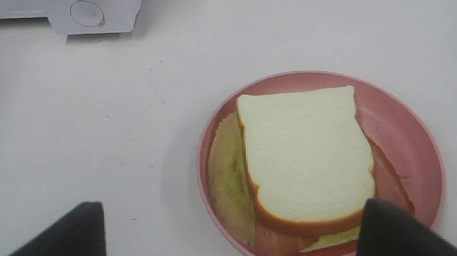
Prompt: Toward the round button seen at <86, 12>: must the sandwich shift left or right in the frame?
Response: Left

Prompt: To bring the pink plate seen at <386, 120> to the round button, should the robot move it toward the left or the right side of the image?
Response: Left

Prompt: Is the round button narrow enough to grasp if the fingers open to 0.016 metres? Return a boolean.
Response: False

Prompt: To head to the pink plate seen at <386, 120>, should the round button move down or up in the image?
Response: Down

Prompt: To drag the round button across to the sandwich, does it go up or down in the image?
Response: Down

